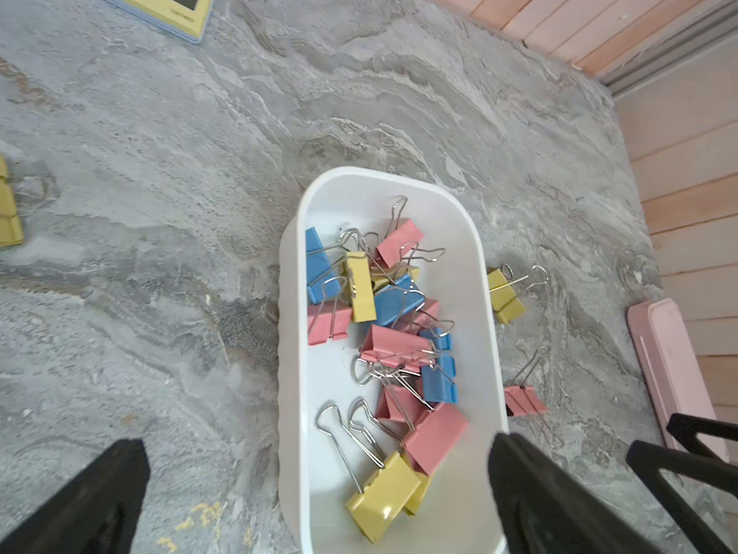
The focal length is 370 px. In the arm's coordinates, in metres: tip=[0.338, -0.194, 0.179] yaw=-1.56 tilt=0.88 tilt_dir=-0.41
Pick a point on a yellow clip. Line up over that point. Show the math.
Yellow clip: at (357, 268)
Spot straight below the gripper: (204, 401)
Offset right in the picture ≈ 0.099 m
Offset up in the picture ≈ 0.086 m
Picture right, in the arm's axes = (cos(yaw), sin(yaw)) = (cos(-1.56), sin(-1.56)) = (0.011, -1.000)
Picture up, in the arm's axes = (-sin(yaw), cos(yaw)) = (1.000, 0.011)
Move = offset right * picture right + offset up * picture up = 0.099 * (0.011, -1.000) + 0.086 * (1.000, 0.011) = (0.087, -0.098) m
Target = tip + move = (0.338, -0.194) + (0.087, -0.098) = (0.425, -0.292) m
Distance to move = sqrt(0.087^2 + (-0.098)^2) = 0.131 m
Lined up to begin with (within 0.02 m)? 0.131 >= 0.02, so no
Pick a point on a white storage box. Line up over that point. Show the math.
White storage box: at (350, 198)
Spot straight below the gripper: (204, 401)
Offset right in the picture ≈ 0.088 m
Offset up in the picture ≈ 0.134 m
Picture right, in the arm's axes = (cos(yaw), sin(yaw)) = (cos(-1.56), sin(-1.56)) = (0.011, -1.000)
Picture up, in the arm's axes = (-sin(yaw), cos(yaw)) = (1.000, 0.011)
Move = offset right * picture right + offset up * picture up = 0.088 * (0.011, -1.000) + 0.134 * (1.000, 0.011) = (0.135, -0.087) m
Target = tip + move = (0.338, -0.194) + (0.135, -0.087) = (0.473, -0.281) m
Distance to move = sqrt(0.135^2 + (-0.087)^2) = 0.161 m
Lined up to begin with (within 0.02 m)? 0.161 >= 0.02, so no
